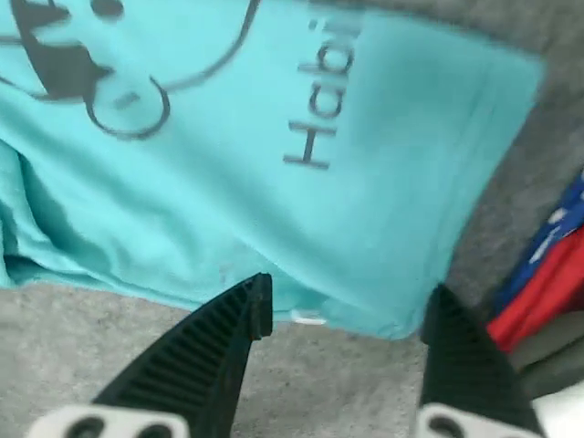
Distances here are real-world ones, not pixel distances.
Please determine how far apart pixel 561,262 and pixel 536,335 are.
3.2 cm.
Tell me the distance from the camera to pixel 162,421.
7.1 cm.
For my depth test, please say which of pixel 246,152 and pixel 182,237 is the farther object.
Pixel 182,237.
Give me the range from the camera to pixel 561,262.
17.1 cm.
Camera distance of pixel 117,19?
15.0 cm.
